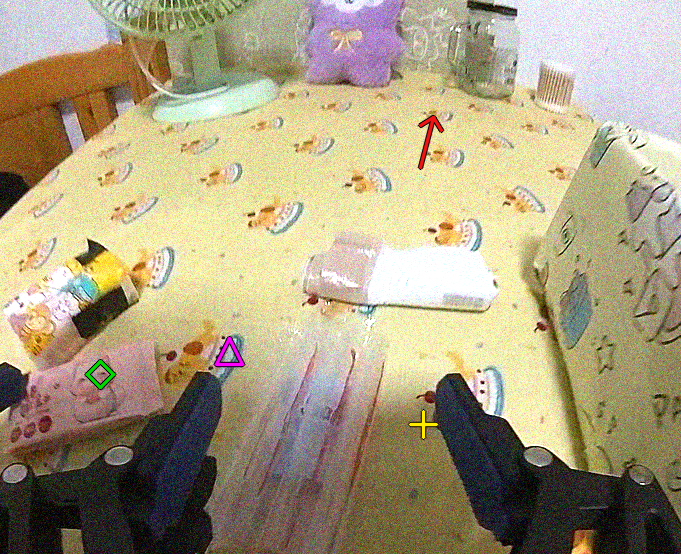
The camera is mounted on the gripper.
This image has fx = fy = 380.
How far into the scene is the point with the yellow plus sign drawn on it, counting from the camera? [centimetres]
14.2cm
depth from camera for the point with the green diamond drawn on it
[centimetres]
14.4cm
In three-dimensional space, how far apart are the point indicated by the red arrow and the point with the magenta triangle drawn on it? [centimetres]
34.6cm
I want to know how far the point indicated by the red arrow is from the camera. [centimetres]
39.3cm
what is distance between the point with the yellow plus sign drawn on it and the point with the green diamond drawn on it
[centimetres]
14.2cm
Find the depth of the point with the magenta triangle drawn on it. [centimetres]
16.9cm
